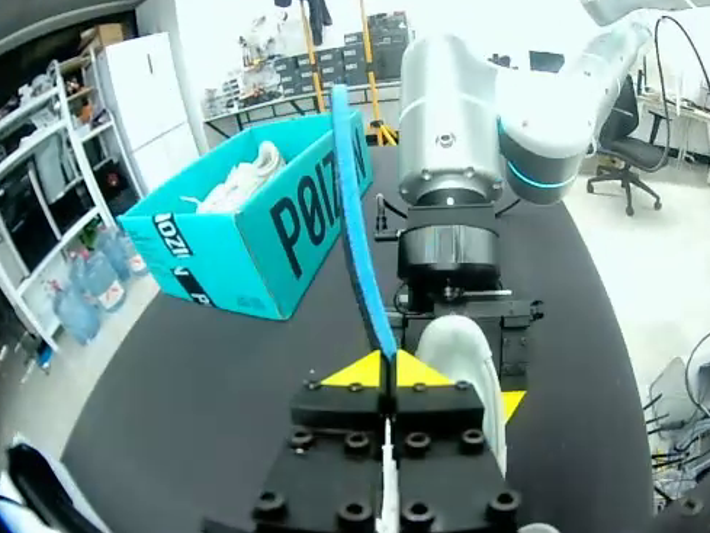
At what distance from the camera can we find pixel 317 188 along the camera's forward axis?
1.401 feet

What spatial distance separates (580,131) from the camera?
20.4 centimetres

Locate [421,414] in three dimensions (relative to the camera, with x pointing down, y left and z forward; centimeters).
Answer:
(4.0, -1.7, 7.4)

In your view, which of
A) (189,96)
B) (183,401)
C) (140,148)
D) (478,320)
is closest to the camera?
(478,320)

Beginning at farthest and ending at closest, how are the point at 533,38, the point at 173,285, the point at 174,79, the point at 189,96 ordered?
the point at 189,96, the point at 174,79, the point at 533,38, the point at 173,285

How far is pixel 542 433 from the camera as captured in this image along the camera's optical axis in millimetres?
205

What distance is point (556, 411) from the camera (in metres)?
0.216

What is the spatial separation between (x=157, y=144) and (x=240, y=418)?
10.213 feet

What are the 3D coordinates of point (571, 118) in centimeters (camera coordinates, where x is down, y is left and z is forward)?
(-13.5, -19.8, 20.6)

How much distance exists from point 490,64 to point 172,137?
330.2 centimetres

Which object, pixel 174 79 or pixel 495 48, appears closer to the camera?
pixel 495 48

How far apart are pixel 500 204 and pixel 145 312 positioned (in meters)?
0.660

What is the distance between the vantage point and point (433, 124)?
0.765 ft

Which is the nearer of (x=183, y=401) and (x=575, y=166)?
(x=575, y=166)

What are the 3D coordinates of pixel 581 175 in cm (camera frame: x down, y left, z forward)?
(-74.6, -188.6, 196.4)

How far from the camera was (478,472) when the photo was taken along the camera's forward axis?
57 millimetres

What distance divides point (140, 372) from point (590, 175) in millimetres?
2947

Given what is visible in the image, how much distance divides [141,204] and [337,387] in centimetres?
50.4

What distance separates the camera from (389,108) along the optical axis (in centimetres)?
269.0

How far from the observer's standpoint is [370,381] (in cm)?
9.2

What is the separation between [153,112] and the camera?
2.244 metres

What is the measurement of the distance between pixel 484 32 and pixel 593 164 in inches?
62.30

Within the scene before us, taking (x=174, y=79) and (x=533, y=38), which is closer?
(x=533, y=38)
